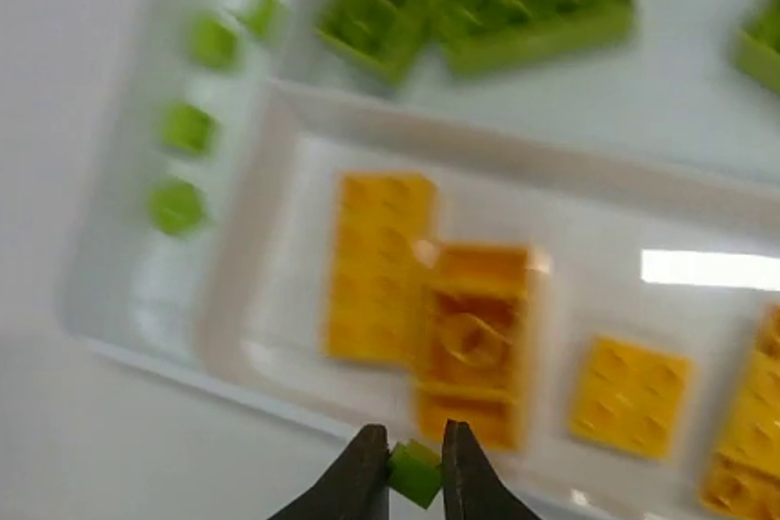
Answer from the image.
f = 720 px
Operator: In an unaltered print of this photo, which half, left or right, should you tell a friend to check for the part of the white tray at (211,310)?
a: right
b: left
Robot: b
Operator: Swinging the camera to the right, is the white tray at (211,310) lost from view earlier or later than the middle of the current shot?
a: earlier
b: later
Robot: a
Operator: Which side of the small square studded green brick at (191,128) needs a block so the yellow lego at (631,388) can't slide sideways into it, right or left, from the camera's view?
a: right
b: left
Robot: a
Operator: If a marble started at the small square studded green brick at (191,128) and rolled straight toward the right edge of the photo, would it cross the photo's centre line?
a: yes
b: no
Robot: a
Operator: Suppose a robot must pull the yellow lego at (631,388), not push it, so it lines up with the image centre. Which side of the yellow lego at (631,388) should the gripper hold, right or left?
a: left
b: right
Robot: a
